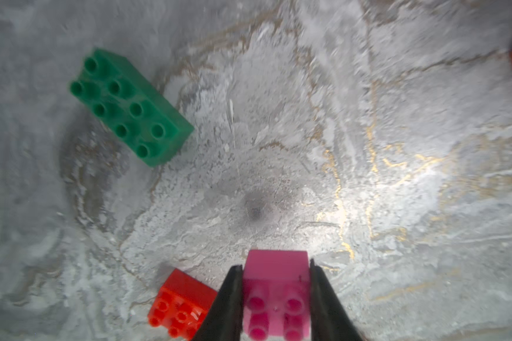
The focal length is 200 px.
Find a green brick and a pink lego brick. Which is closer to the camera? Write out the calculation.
Green brick: at (110, 87), depth ≈ 11.3 cm
Pink lego brick: at (277, 271), depth ≈ 9.1 cm
Compare the depths: 9.1 < 11.3
Closer to the camera: pink lego brick
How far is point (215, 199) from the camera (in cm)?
14.6
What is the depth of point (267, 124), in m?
0.131
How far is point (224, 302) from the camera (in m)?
0.071
